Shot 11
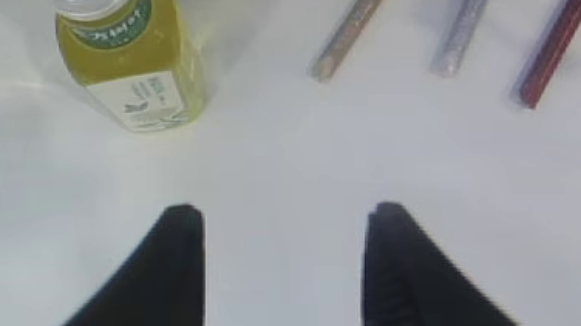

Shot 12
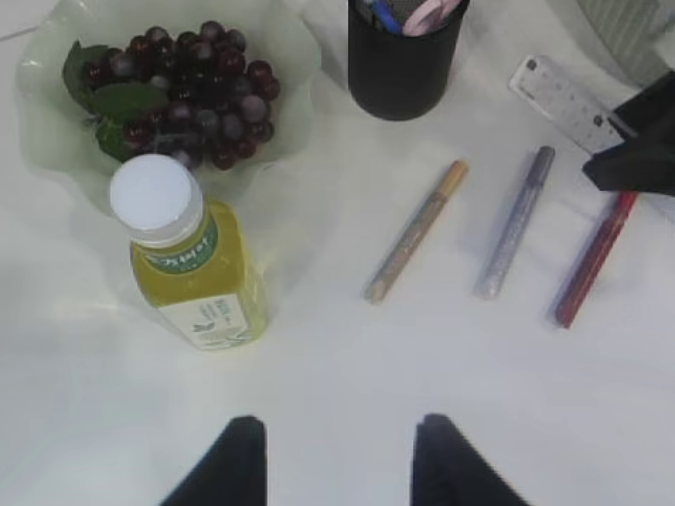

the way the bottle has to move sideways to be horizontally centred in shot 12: right.
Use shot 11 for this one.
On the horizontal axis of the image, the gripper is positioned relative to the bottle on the right.
